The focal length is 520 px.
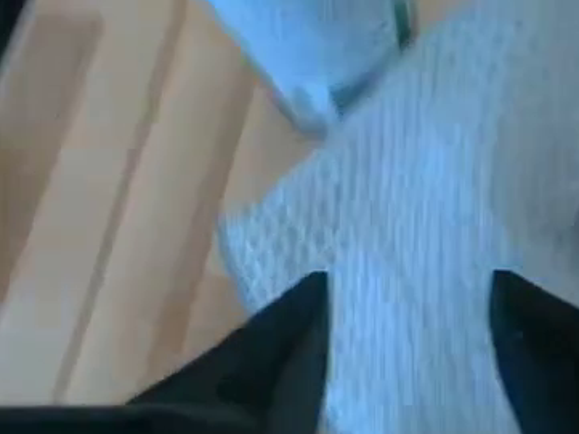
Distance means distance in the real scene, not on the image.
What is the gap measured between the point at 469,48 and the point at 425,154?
0.136 ft

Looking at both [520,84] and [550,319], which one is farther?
[520,84]

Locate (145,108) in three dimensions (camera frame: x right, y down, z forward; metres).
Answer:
(-0.066, -0.051, 0.254)

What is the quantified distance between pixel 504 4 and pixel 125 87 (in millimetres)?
177

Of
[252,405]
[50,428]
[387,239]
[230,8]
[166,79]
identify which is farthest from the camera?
[166,79]

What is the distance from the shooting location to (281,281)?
183 millimetres

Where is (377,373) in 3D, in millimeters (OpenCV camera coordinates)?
(29, 51, 166)

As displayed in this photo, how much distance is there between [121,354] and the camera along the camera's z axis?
0.752 feet

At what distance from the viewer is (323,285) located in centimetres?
9.2

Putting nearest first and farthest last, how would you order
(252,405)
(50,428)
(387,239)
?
(50,428), (252,405), (387,239)

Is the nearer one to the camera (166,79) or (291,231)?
(291,231)

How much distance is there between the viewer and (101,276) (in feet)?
0.790

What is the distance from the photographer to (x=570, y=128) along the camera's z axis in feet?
0.533

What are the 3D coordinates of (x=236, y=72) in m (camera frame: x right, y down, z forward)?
(-0.023, -0.066, 0.242)

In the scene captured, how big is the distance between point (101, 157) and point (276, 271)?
118mm

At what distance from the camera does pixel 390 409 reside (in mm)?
164

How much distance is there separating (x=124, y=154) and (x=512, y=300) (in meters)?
0.205

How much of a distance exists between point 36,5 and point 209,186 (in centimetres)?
15.5

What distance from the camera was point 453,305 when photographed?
0.161 metres

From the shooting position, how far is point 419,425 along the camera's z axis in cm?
16.1

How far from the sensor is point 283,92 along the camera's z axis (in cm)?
18.9

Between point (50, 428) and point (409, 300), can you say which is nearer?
point (50, 428)

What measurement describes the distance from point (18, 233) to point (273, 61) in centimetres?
16.2
